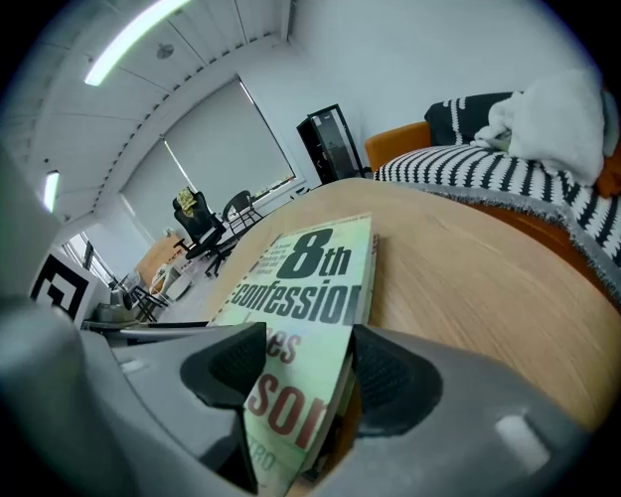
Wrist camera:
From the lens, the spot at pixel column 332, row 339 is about 8 cm away.
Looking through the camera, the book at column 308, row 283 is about 12 cm away.
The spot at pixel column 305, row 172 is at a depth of 236 cm.
